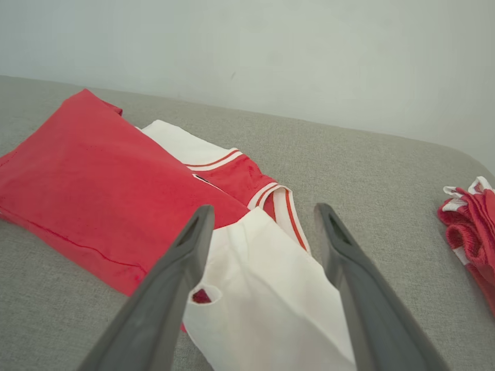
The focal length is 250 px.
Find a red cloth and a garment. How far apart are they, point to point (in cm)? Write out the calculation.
Red cloth: pixel (88, 184), depth ≈ 19.7 cm
Garment: pixel (221, 165), depth ≈ 27.7 cm
Difference in the image plane ≈ 9.4 cm
Depth difference = 27.7 - 19.7 = 8.0 cm
Total distance = √(difference in the image plane² + depth difference²) = √(9.4² + 8.0²) = 12.3 cm
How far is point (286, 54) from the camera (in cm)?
48.5
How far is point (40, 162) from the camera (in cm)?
21.2
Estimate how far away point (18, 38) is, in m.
0.51
